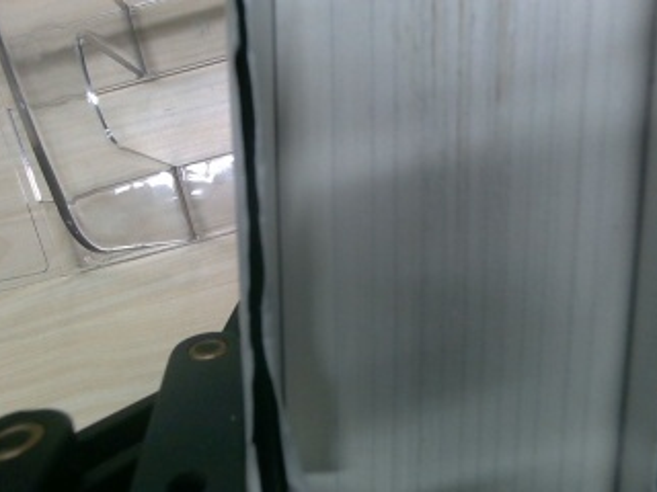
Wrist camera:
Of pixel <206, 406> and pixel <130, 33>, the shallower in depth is pixel <206, 406>.
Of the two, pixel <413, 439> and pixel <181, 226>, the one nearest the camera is pixel <413, 439>.
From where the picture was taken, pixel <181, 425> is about 63 mm away.
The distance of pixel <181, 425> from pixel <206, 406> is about 5 mm.
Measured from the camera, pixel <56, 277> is 277 mm away.
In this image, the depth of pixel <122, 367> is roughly 282 mm.
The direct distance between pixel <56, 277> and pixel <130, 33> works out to 152 mm.
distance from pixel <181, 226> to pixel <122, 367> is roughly 96 mm
